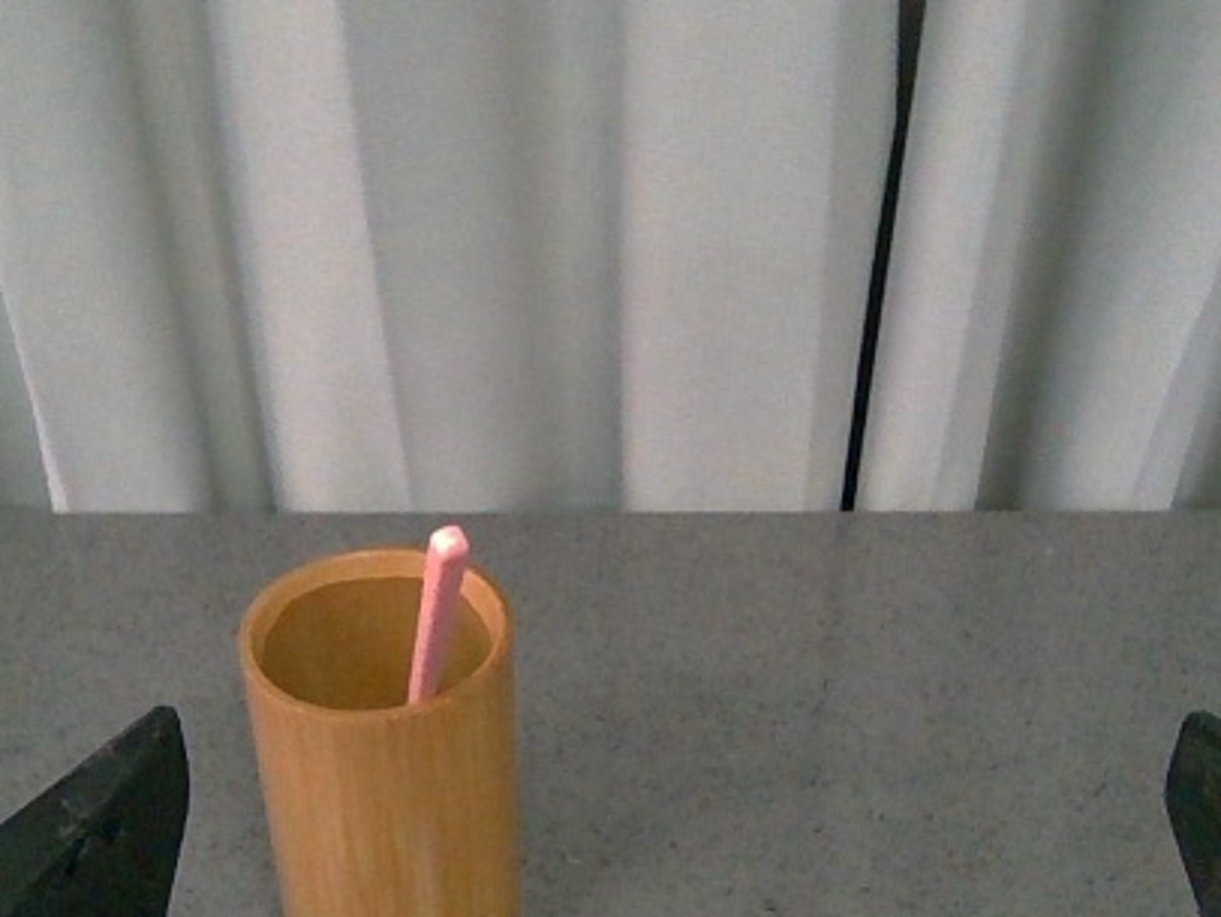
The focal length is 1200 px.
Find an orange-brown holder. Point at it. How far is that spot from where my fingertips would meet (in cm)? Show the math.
Where the fingertips would meet: pixel (652, 744), depth ~ 10.0 cm
Orange-brown holder: pixel (386, 792), depth ~ 34.2 cm
Forward = object depth - fingertip depth = 34.2 - 10.0 = 24.2 cm
Right of the fingertips ~ -5.7 cm
Down from the fingertips ~ 6.8 cm
Total distance = sqrt(forward**2 + right**2 + down**2) = sqrt(24.2**2 + (-5.7)**2 + 6.8**2) = 25.8 cm
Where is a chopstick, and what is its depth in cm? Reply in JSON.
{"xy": [434, 608], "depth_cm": 28.8}
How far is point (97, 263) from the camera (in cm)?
59.1
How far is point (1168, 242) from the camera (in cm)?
58.0
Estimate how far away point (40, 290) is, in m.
0.592
